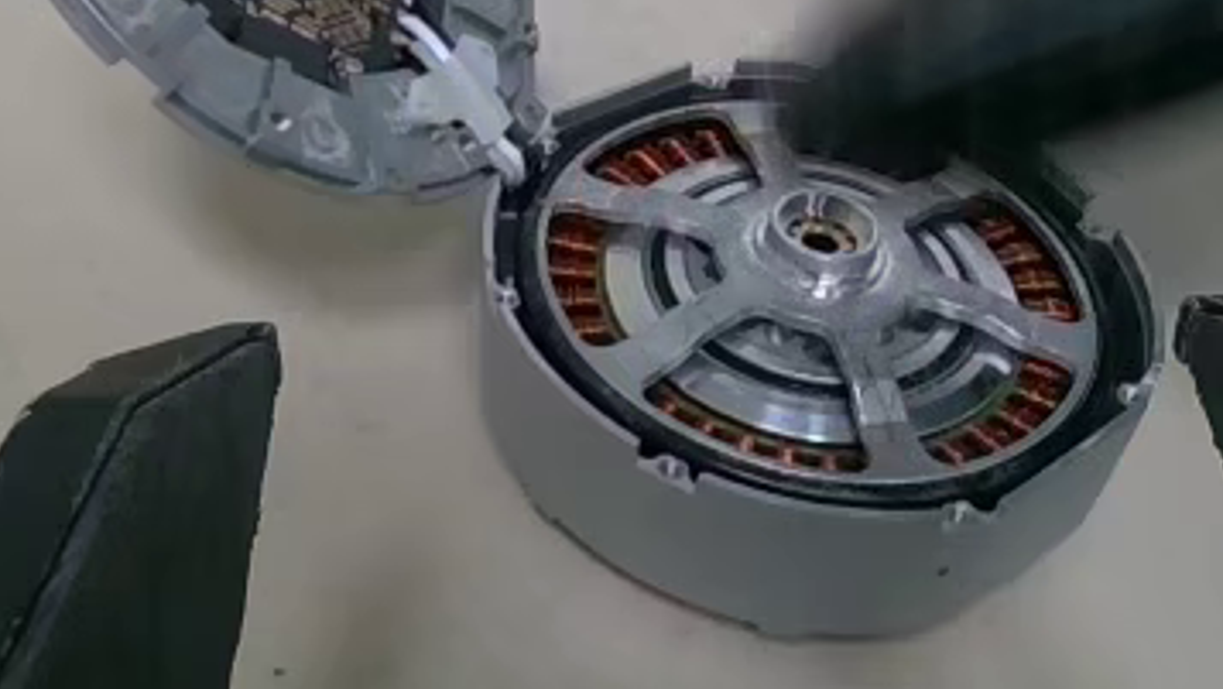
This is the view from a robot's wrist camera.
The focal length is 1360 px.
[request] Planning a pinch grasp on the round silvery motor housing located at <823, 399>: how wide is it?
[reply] Approx. 8.2 centimeters
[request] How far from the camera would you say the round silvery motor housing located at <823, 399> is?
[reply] Approx. 16.6 centimeters
